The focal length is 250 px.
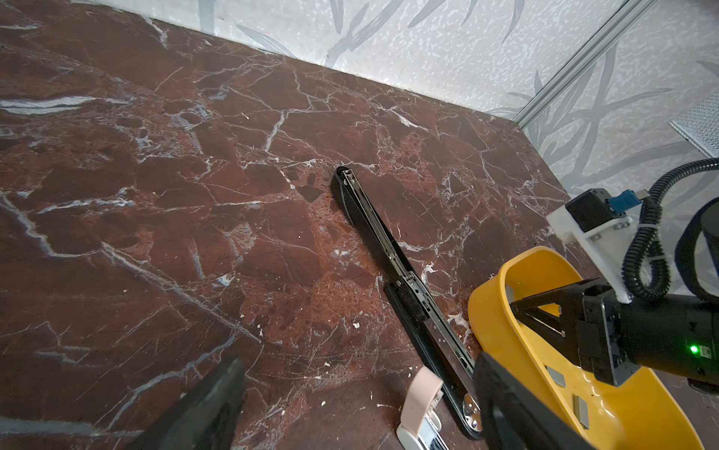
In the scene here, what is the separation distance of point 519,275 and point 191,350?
39.0 centimetres

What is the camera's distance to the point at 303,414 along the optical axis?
191mm

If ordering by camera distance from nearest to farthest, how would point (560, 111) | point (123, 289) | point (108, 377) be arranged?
point (108, 377)
point (123, 289)
point (560, 111)

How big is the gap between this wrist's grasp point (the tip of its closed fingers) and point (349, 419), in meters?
0.143

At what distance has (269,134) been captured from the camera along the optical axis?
0.320m

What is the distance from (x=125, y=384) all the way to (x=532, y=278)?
43.7cm

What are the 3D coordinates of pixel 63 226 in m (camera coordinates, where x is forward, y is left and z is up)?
(0.191, 0.223, -0.002)

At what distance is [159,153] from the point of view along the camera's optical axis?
0.820ft

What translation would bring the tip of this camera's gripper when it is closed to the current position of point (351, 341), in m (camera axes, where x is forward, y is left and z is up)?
(0.138, 0.006, -0.050)

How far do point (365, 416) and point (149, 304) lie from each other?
187mm

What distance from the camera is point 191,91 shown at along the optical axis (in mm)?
305

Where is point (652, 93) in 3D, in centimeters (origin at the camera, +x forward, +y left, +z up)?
(54.0, -63.1, 26.0)

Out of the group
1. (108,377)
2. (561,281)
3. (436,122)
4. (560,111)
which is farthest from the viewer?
(560,111)

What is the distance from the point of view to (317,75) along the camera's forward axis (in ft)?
1.421

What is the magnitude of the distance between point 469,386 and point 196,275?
25.4 cm

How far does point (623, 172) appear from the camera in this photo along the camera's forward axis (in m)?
0.582

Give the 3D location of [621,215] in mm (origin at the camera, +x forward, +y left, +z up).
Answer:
(221, -231, 7)

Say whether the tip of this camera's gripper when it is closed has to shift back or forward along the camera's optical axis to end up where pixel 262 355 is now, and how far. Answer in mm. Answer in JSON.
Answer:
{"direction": "forward", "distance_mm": 106}

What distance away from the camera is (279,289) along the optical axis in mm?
230

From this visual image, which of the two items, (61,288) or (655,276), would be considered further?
(655,276)

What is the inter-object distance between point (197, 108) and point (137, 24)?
6.00 inches

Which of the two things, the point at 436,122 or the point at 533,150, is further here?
the point at 533,150

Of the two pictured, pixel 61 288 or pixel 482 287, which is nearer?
pixel 61 288

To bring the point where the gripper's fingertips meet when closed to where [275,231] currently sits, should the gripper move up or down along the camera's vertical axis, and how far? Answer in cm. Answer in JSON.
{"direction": "up", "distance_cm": 4.3}

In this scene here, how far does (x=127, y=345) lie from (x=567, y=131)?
0.928 meters

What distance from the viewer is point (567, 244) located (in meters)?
0.484

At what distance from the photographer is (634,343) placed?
0.657 ft
